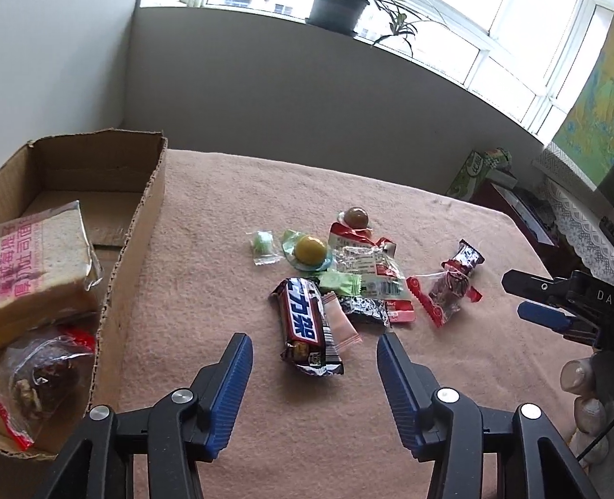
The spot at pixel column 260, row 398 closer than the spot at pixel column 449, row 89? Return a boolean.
true
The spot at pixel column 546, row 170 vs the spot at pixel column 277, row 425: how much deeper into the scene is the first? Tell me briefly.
Roughly 824 millimetres.
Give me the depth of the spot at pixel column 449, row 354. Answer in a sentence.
The camera is 220 millimetres from the spot at pixel column 449, row 354.
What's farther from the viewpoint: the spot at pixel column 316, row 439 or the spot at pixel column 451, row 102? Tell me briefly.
the spot at pixel column 451, row 102
